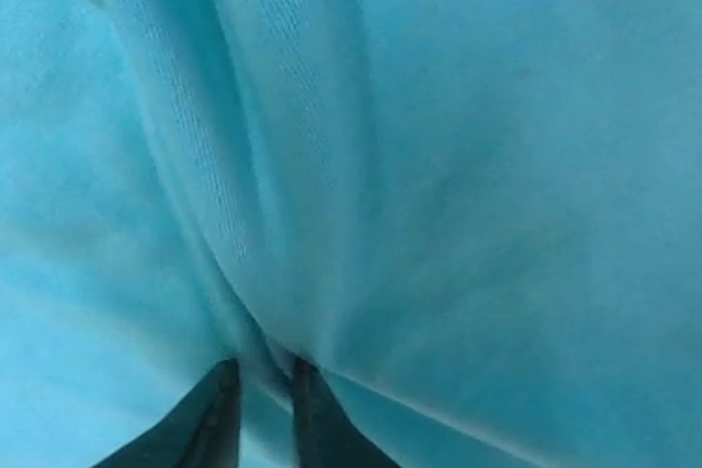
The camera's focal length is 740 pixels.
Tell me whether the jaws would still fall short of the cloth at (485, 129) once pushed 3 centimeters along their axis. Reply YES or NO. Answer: NO
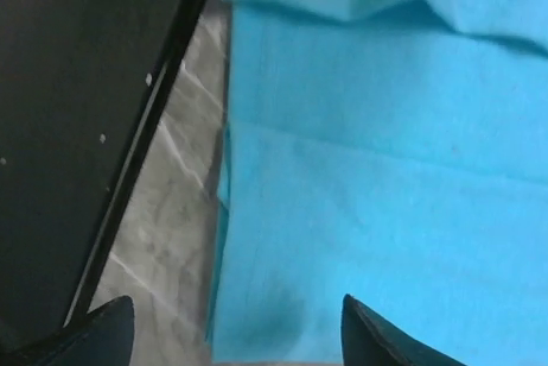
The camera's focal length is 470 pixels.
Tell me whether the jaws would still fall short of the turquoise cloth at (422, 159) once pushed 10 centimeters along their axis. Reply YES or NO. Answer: NO
